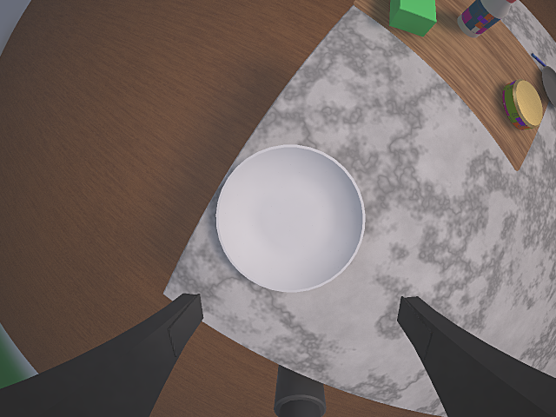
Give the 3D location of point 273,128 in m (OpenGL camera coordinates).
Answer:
(-0.007, 0.100, -0.300)

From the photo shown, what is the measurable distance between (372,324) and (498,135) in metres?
0.356

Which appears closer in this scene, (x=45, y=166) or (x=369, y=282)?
(x=369, y=282)

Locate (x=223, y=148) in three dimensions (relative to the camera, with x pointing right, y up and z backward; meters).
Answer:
(-0.284, 0.306, -1.252)

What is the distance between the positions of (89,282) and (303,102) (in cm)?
197.9

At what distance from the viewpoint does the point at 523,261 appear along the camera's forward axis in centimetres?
28.3

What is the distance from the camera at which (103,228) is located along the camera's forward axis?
137.7 centimetres

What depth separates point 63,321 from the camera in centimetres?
155.3

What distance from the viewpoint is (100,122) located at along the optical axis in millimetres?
1305

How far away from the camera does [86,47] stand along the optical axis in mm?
1261

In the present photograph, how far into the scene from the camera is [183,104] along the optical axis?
124.5 centimetres

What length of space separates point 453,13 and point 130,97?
5.317 feet

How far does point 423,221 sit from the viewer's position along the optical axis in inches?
11.63

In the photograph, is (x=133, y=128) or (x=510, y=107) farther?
(x=133, y=128)

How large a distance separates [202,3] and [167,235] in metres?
1.461

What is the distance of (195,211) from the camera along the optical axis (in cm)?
130.2

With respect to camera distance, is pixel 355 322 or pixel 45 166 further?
pixel 45 166
